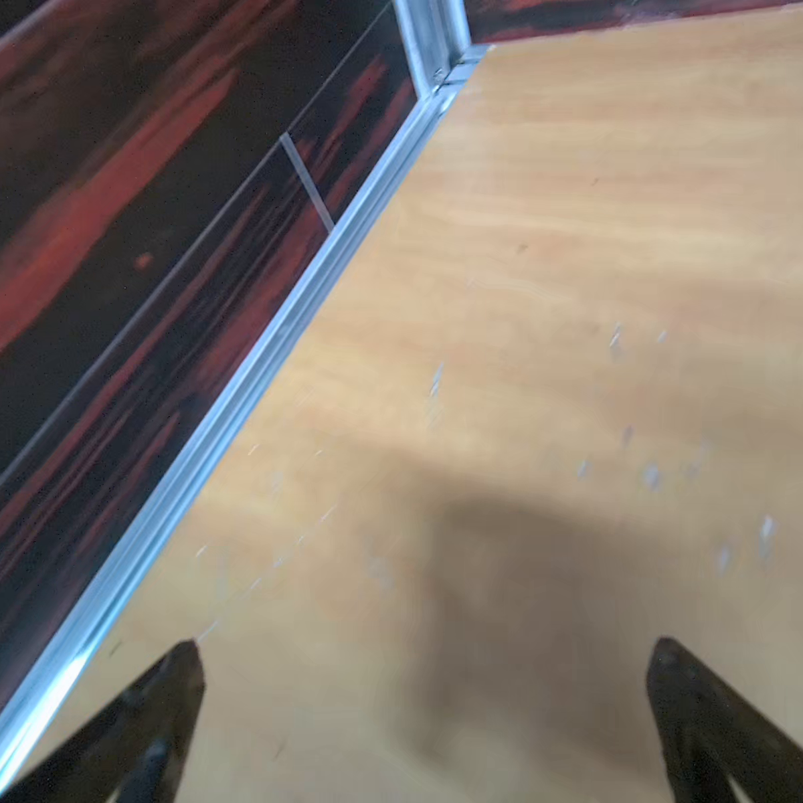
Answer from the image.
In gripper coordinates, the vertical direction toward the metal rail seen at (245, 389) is down.
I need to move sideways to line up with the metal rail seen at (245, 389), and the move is 105 mm left.
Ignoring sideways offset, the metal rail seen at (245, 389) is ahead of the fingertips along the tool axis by 192 mm.
